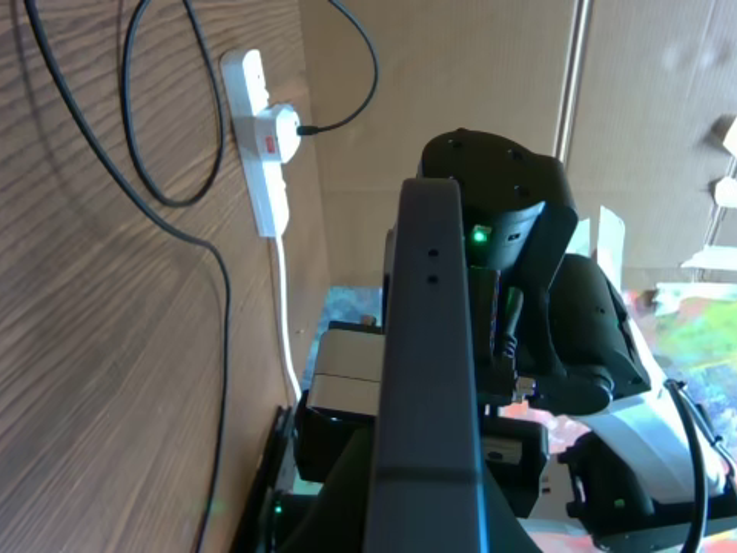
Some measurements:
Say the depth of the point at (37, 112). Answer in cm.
26.4 centimeters
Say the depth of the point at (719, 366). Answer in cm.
110.2 centimeters
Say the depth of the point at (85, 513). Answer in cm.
30.0 centimeters
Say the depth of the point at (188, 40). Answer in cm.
42.4 centimeters
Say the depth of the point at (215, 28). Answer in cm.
47.6 centimeters
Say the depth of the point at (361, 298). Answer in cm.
107.0 centimeters
